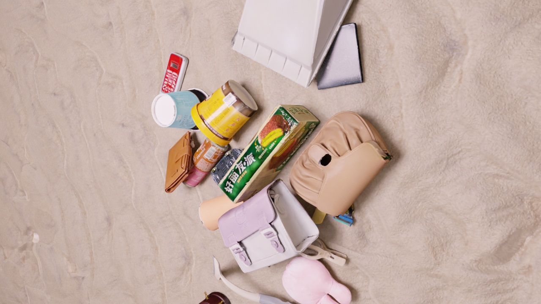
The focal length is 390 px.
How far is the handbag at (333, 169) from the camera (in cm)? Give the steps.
Edges: (372, 124), (306, 202)
Real size ≈ 20.2 cm
Size in pixels = √((372 - 306)² + (202 - 124)²) = 102 px
Depth = focal length · real size / size in pixels = 390 · 20.2 / 102 = 77.2 cm
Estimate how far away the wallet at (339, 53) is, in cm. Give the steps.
Edges: (342, 25), (342, 86)
Real size ≈ 12.4 cm
Size in pixels = 86 - 25 = 61 px
Depth = focal length · real size / size in pixels = 390 · 12.4 / 61 = 79.3 cm
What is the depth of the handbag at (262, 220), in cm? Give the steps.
Edges: (231, 252), (303, 206)
Real size ≈ 17.9 cm
Size in pixels = √((303 - 231)² + (252 - 206)²) = 85 px
Depth = focal length · real size / size in pixels = 390 · 17.9 / 85 = 82.1 cm
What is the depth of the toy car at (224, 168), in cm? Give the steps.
Edges: (239, 148), (214, 181)
Real size ≈ 10.1 cm
Size in pixels = √((239 - 214)² + (181 - 148)²) = 41 px
Depth = focal length · real size / size in pixels = 390 · 10.1 / 41 = 96.1 cm
